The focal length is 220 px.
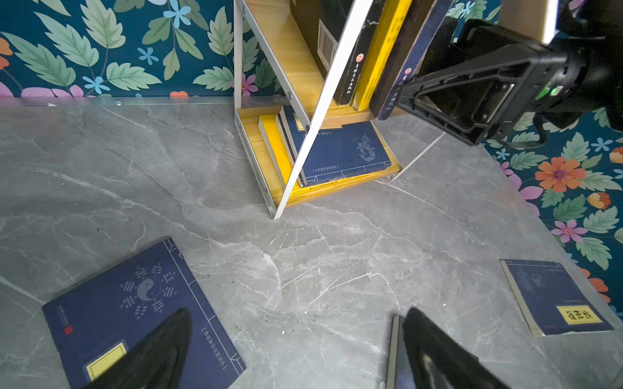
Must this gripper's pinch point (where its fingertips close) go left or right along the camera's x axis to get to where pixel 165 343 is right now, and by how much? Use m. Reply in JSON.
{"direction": "left", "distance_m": 0.046}

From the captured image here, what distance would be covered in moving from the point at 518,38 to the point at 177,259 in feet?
1.274

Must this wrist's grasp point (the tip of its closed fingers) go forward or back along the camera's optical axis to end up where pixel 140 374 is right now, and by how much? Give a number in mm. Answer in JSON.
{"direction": "back", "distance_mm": 29}

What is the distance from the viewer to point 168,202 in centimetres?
32.6

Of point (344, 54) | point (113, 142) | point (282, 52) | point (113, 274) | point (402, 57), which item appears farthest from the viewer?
point (113, 142)

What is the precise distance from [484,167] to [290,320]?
0.668m

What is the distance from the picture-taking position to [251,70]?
0.454 m

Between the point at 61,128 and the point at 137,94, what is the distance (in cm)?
12.9

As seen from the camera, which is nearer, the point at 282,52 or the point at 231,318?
the point at 282,52

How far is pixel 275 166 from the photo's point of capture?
14.06 inches

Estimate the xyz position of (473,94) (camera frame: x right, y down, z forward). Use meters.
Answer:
(0.141, -0.077, 0.174)

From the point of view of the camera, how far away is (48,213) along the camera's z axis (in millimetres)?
278

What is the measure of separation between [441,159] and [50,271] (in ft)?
2.489

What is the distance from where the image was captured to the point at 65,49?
32.4 centimetres

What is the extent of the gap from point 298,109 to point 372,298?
29.2cm

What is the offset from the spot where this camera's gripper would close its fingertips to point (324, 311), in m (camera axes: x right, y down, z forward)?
(0.038, 0.103, 0.217)

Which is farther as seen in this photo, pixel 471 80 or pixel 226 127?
pixel 226 127

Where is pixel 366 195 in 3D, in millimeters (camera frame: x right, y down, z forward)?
(136, -3, 440)

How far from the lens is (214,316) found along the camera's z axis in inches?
10.53

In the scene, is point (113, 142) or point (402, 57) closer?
point (402, 57)

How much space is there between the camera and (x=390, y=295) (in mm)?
355

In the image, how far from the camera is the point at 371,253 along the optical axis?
0.382 metres

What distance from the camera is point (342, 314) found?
0.317 metres

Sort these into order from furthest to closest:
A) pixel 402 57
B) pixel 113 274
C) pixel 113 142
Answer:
pixel 113 142, pixel 113 274, pixel 402 57

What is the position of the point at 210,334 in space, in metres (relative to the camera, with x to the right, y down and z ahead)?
(-0.104, 0.153, 0.258)

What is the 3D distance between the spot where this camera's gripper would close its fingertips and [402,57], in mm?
180

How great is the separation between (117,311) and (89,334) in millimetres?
27
